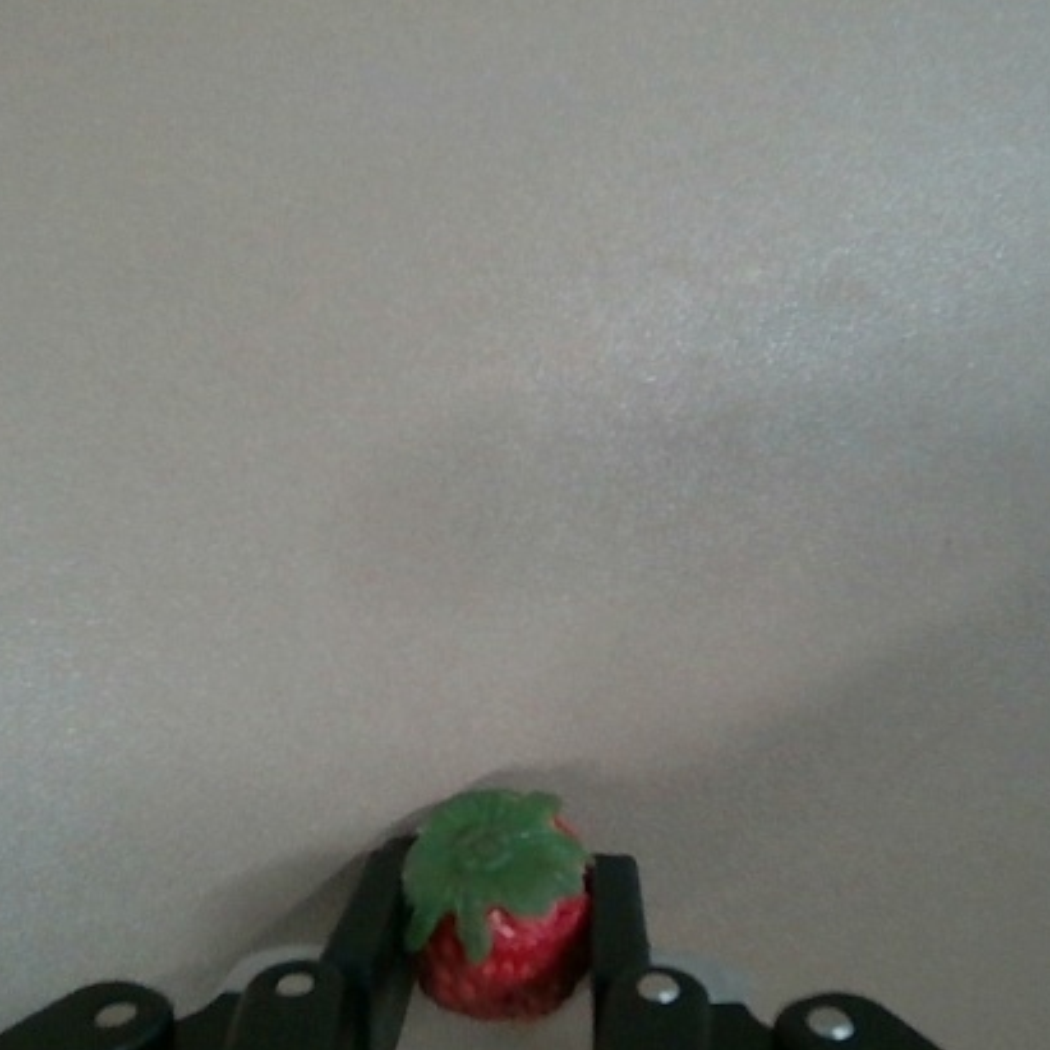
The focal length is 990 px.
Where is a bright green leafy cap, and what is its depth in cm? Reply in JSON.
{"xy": [489, 846], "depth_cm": 14.2}
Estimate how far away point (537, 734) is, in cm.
16.1
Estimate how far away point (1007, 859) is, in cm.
17.2
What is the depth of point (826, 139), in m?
0.172
